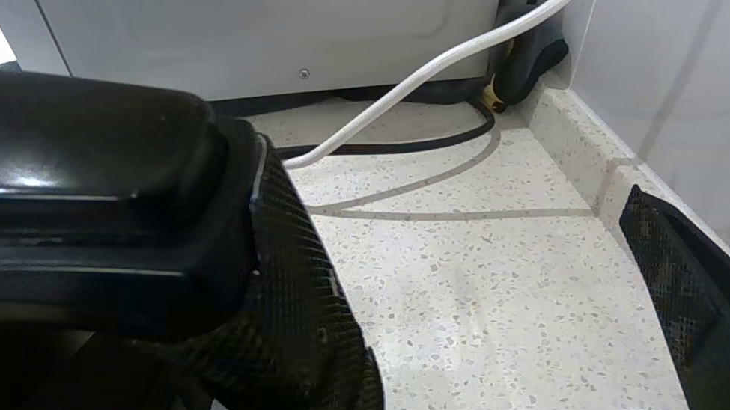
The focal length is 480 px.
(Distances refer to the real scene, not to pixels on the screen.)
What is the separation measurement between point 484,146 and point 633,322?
16.8 cm

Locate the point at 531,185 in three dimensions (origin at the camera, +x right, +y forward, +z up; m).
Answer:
(0.116, 0.326, 0.013)

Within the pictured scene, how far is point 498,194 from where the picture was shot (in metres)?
0.319

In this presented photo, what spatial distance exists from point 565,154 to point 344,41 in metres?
0.180

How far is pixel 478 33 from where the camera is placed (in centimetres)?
37.5

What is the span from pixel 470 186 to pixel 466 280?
0.081m

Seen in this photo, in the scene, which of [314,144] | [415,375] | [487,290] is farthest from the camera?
[314,144]

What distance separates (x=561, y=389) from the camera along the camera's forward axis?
0.719 ft

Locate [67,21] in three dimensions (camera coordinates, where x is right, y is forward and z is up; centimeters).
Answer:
(-18.3, 31.8, 11.3)

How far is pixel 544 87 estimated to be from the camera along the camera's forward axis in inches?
14.15

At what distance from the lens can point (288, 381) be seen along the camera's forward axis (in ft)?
0.223

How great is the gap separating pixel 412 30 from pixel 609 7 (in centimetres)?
13.7

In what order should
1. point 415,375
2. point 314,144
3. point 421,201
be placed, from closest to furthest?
point 415,375 → point 421,201 → point 314,144

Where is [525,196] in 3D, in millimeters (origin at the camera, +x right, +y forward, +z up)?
(109, 318, 6)

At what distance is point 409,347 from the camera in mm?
238

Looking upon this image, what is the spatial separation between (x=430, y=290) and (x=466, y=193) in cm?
8.5

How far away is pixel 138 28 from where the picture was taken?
1.078ft

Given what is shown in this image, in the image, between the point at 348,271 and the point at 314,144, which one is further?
the point at 314,144

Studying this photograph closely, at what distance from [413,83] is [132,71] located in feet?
0.672

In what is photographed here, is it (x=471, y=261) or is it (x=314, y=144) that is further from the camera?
(x=314, y=144)

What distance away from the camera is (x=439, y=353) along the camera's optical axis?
23.5 cm

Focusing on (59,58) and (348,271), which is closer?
(348,271)

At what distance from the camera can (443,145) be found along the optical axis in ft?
1.082
